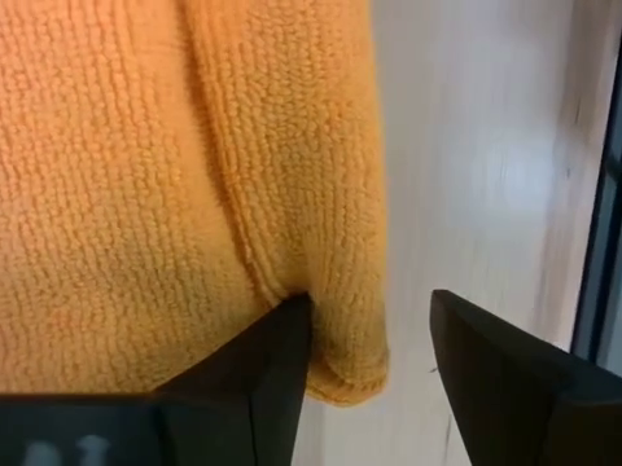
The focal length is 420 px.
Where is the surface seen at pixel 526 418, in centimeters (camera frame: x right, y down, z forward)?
(3.2, 2.8, 6.1)

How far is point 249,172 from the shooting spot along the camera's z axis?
95 mm

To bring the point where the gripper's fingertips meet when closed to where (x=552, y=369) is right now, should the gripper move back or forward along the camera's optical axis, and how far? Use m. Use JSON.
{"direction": "back", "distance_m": 0.046}

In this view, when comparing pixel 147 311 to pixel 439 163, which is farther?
pixel 439 163

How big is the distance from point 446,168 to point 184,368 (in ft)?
0.298

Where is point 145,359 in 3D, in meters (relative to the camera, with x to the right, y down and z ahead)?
(-0.040, 0.030, 0.102)

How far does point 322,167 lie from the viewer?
93 millimetres

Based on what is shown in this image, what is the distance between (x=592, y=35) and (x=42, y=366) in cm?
18.1

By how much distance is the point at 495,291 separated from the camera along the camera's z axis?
0.455 feet

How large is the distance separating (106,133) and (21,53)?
2.0cm

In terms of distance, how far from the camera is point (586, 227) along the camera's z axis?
146mm

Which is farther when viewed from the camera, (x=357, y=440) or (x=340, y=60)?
(x=357, y=440)

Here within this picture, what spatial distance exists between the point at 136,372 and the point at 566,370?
9.1cm

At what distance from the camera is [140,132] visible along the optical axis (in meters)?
0.089

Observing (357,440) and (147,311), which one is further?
(357,440)

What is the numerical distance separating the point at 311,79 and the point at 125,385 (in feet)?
0.271

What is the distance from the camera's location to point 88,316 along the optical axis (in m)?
0.096

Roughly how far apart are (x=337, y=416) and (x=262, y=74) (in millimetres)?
101

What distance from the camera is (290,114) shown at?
90mm

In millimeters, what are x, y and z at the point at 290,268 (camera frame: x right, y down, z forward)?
(-5, 9, 103)

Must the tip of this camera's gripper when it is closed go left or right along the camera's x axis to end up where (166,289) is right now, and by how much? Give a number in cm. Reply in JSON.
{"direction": "left", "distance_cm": 4.8}

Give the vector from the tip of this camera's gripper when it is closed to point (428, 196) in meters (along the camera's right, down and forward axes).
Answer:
(0.020, -0.031, 0.015)

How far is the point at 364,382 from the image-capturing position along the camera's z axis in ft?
0.364

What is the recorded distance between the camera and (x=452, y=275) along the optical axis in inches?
5.20

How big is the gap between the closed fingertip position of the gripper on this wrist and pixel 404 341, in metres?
0.031
